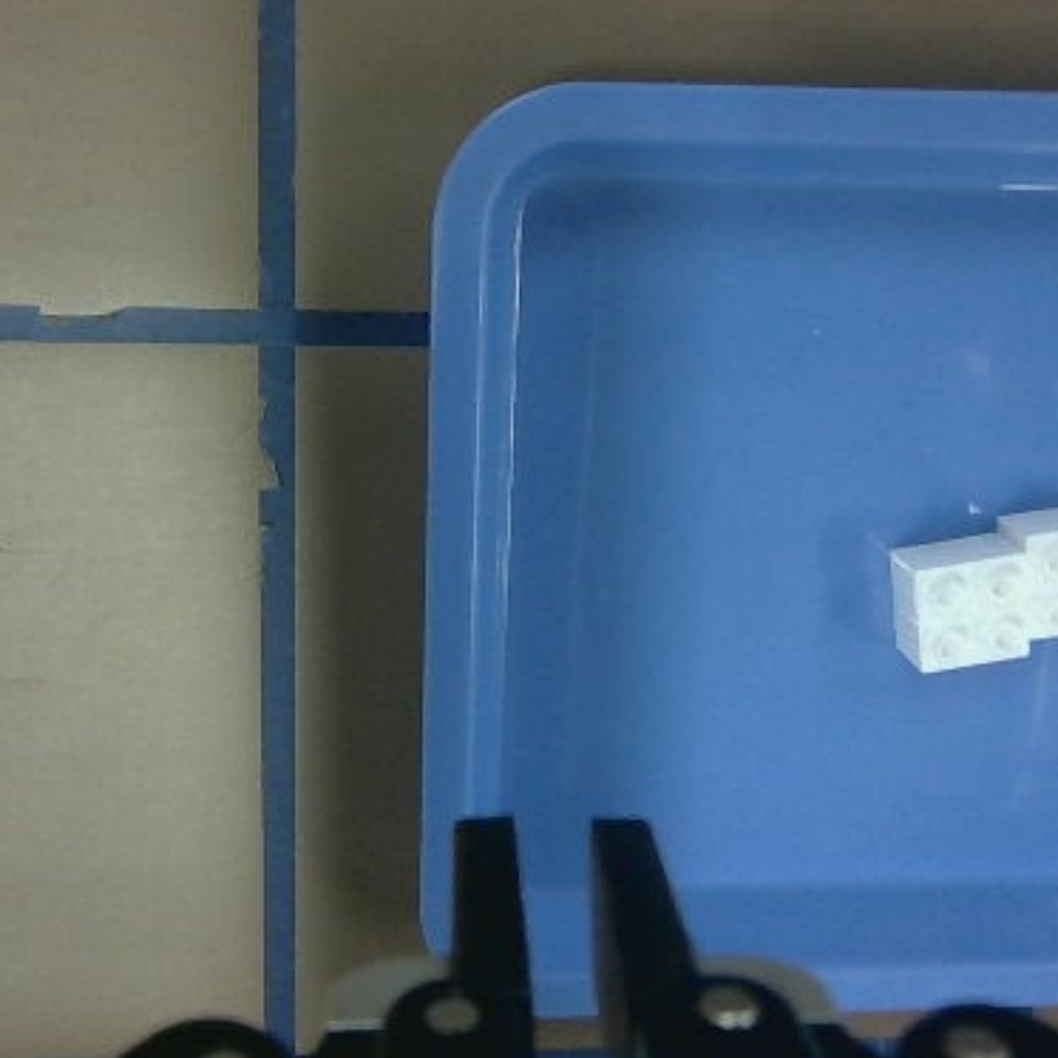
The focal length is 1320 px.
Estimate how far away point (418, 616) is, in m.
0.387
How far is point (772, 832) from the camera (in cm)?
40.8
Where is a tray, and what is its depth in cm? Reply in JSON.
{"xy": [767, 338], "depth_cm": 37.1}
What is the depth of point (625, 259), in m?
0.363
